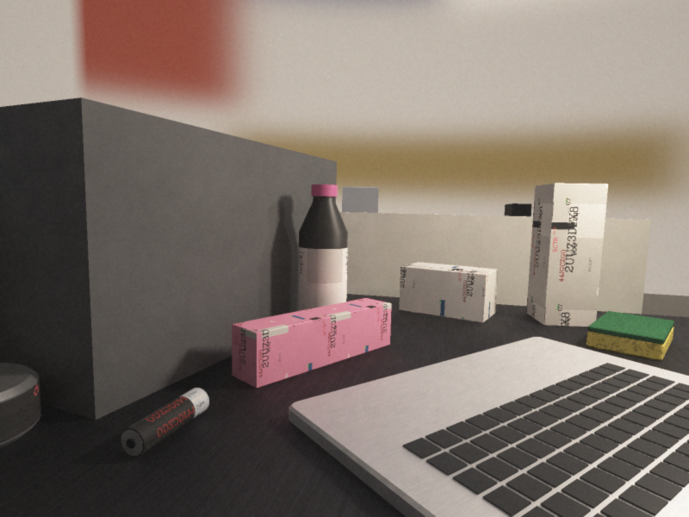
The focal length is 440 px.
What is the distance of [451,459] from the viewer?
24.9 centimetres

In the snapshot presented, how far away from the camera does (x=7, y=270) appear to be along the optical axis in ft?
1.105

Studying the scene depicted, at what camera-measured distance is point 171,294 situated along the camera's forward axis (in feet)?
1.216

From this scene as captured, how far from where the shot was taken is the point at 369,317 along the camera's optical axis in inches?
18.44

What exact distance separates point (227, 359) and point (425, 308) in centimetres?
31.6

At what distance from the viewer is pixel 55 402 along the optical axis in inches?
12.94

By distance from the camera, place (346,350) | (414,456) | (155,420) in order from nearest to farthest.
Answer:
(414,456) < (155,420) < (346,350)

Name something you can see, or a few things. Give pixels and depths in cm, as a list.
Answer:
- laptop (515, 434): 27.8 cm
- box (449, 290): 62.7 cm
- battery (163, 422): 28.1 cm
- bottle (322, 252): 49.3 cm

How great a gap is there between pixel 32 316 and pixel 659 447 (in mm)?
434

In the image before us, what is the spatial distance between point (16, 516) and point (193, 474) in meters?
0.082

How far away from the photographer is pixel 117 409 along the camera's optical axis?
328 millimetres

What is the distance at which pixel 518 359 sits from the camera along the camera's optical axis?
423 mm

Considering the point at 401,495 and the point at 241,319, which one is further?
the point at 241,319

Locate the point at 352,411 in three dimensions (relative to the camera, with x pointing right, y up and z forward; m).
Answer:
(0.006, -0.106, 0.308)

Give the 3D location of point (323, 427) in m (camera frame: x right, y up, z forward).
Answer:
(-0.014, -0.109, 0.284)

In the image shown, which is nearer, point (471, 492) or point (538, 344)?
point (471, 492)

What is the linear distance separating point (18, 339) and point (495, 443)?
0.353 metres

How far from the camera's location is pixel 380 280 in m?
1.136
